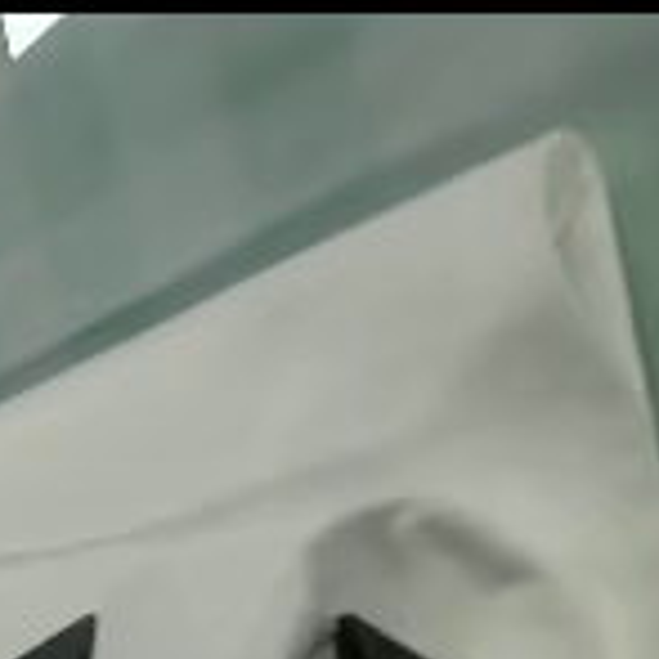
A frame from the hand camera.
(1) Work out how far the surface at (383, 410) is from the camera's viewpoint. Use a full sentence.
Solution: The camera sees the surface at (383, 410) at a depth of 21.5 centimetres.
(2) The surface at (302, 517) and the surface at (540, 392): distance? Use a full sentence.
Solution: Measured point to point, the surface at (302, 517) and the surface at (540, 392) are 6.6 centimetres apart.
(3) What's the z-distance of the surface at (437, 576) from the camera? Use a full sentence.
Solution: In camera coordinates, the surface at (437, 576) has a depth of 20.7 centimetres.
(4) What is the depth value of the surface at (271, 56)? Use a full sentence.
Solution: The distance between the lens and the surface at (271, 56) is 22.3 centimetres.
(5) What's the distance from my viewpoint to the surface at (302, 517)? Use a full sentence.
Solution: The surface at (302, 517) sits 23.1 centimetres from the camera.
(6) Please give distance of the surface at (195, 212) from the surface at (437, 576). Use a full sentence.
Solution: The direct distance between the surface at (195, 212) and the surface at (437, 576) works out to 10.1 centimetres.
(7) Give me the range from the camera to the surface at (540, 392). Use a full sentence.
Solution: The distance between the lens and the surface at (540, 392) is 19.2 centimetres.
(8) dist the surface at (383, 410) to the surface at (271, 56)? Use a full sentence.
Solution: Going straight from the surface at (383, 410) to the surface at (271, 56) covers 7.8 centimetres.
